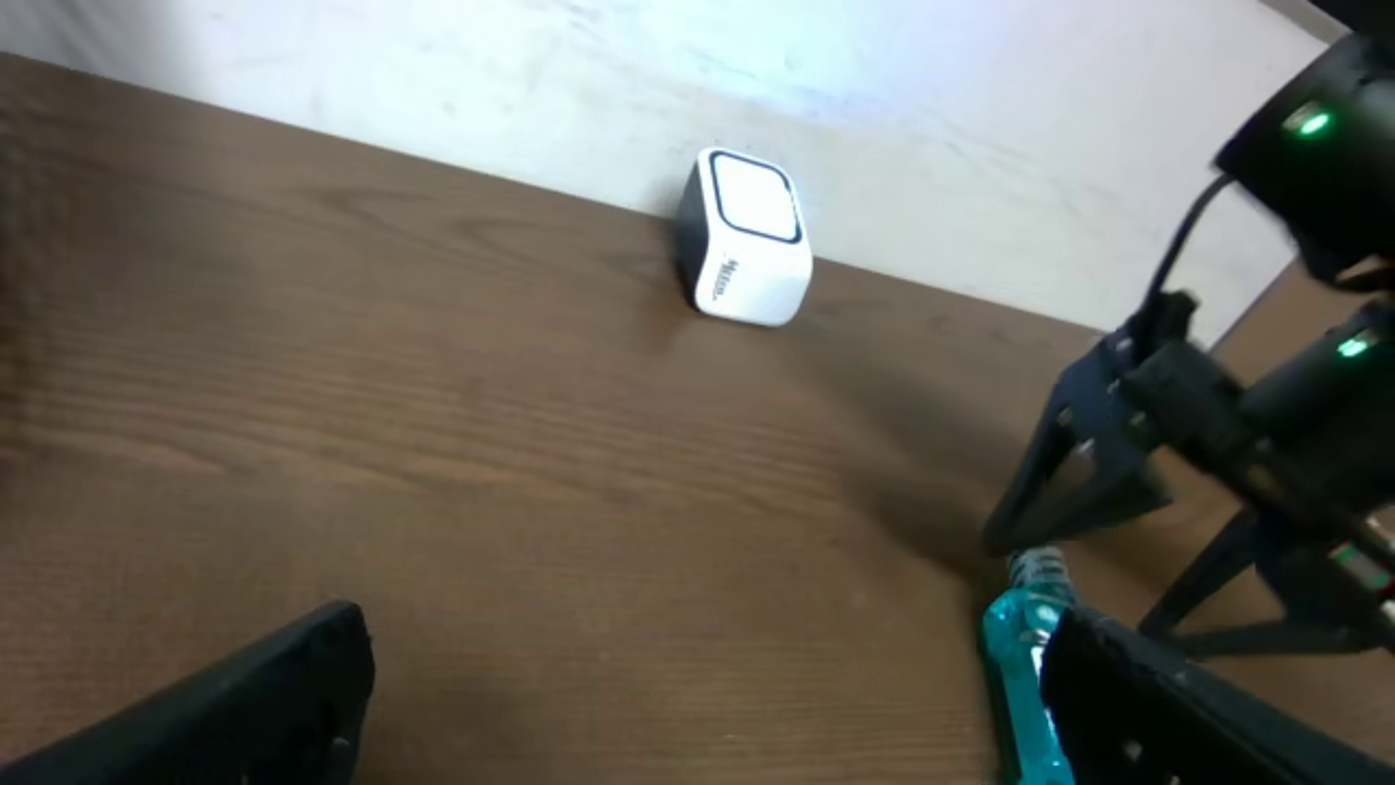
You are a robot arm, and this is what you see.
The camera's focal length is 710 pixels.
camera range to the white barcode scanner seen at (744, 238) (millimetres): 509
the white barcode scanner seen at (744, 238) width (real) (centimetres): 11.1
